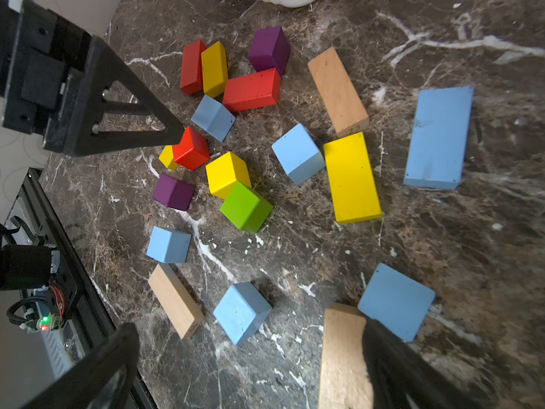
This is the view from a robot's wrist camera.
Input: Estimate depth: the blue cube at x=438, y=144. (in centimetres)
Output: 14.8 cm from the camera.
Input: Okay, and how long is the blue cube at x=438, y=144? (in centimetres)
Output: Roughly 6.3 cm.
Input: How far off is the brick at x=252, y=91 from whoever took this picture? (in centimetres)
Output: About 23.6 cm from the camera.
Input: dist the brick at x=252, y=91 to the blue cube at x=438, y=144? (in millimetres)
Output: My estimate is 164 mm.
